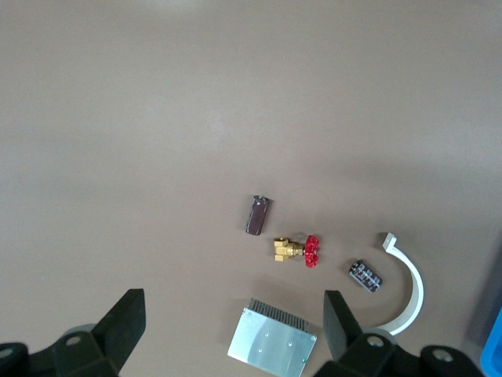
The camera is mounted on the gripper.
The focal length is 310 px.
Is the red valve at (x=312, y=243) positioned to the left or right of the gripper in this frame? right
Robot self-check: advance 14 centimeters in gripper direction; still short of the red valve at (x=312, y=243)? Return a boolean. true
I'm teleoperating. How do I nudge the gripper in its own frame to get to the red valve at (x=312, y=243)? right: 10.3 centimeters, down: 4.6 centimeters, forward: 31.1 centimeters
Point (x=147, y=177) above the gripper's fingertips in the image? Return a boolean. true
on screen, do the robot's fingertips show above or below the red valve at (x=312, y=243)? below
